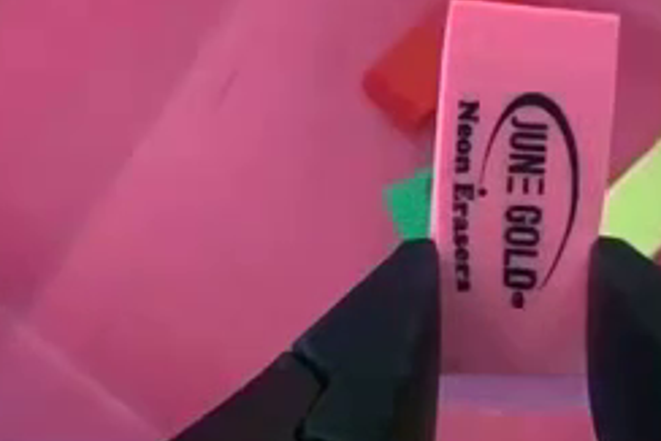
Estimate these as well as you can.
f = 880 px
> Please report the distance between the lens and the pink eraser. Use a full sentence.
The pink eraser lies at roughly 10.3 cm from the camera.
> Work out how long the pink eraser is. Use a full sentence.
The actual length of the pink eraser is close to 4.3 cm.
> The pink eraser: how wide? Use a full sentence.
To grasp the pink eraser, the gripper must open about 2.0 cm.
